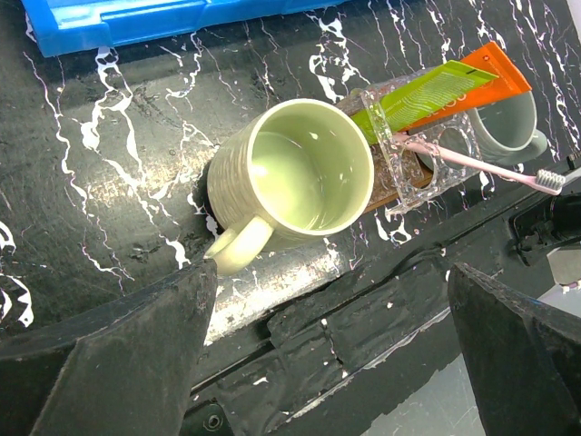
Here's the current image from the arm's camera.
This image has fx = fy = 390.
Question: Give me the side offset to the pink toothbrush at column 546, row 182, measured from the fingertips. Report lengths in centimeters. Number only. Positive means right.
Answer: +16.3

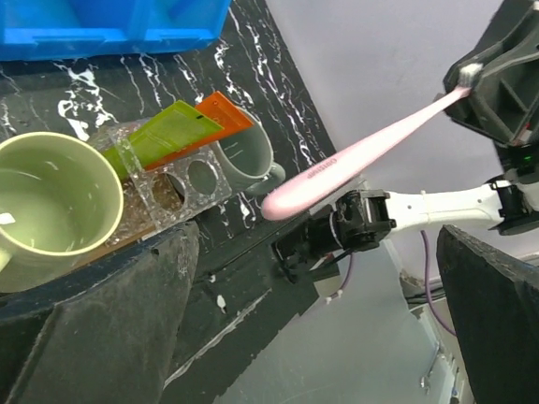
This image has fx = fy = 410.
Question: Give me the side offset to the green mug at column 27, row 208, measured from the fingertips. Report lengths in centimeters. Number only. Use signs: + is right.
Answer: -23.6

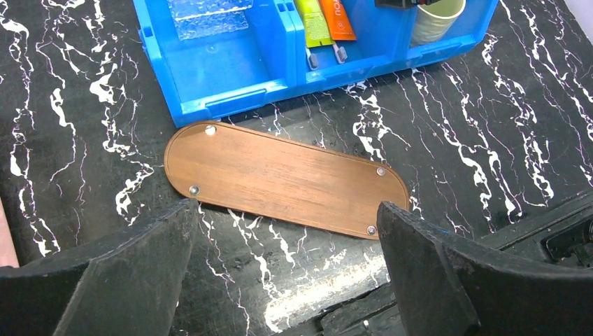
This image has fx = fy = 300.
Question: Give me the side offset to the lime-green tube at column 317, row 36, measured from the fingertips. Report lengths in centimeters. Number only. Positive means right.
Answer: +4.2

